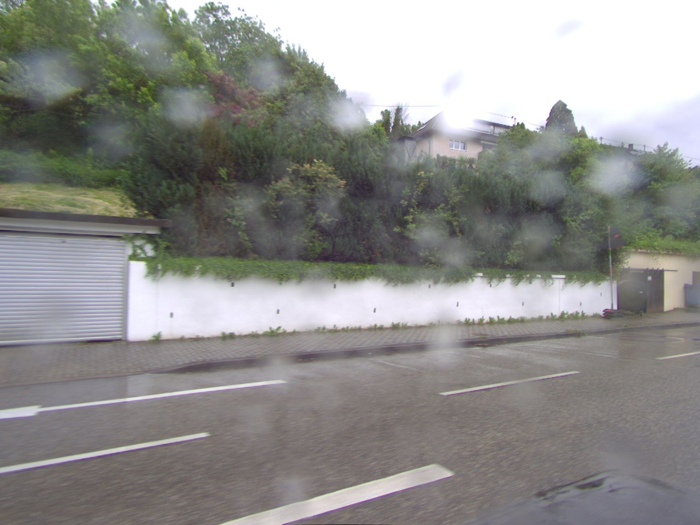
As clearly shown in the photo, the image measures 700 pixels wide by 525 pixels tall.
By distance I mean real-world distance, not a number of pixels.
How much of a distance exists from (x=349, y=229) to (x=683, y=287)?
23.1 metres

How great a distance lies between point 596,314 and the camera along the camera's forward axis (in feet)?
55.3

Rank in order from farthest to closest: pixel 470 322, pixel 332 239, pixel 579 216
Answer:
pixel 579 216 > pixel 470 322 > pixel 332 239

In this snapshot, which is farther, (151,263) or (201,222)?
(201,222)

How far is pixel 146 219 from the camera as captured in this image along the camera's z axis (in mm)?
9377

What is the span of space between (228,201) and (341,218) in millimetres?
3114

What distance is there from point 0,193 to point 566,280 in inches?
816

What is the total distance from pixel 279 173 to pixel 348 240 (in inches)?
104

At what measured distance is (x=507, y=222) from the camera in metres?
15.5

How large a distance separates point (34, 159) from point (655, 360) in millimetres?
23000

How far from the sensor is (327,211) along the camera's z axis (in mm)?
11792

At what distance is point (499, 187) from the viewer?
49.0 ft

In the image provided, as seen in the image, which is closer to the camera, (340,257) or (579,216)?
(340,257)

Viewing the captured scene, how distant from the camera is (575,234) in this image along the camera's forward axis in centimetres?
1718

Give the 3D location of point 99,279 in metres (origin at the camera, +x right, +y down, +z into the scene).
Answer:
(-5.30, 0.34, 9.06)

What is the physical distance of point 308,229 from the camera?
37.4ft

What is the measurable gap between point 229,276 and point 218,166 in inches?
99.3

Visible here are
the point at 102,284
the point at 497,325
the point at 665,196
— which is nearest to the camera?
the point at 102,284

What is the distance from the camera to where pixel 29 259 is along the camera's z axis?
844cm

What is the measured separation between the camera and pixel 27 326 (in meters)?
8.43

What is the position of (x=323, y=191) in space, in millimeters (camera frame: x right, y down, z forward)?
(-715, -1821, 11539)

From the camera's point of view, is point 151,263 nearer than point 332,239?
Yes

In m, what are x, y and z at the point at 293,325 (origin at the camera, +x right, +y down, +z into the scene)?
(-1.45, 1.55, 11.06)
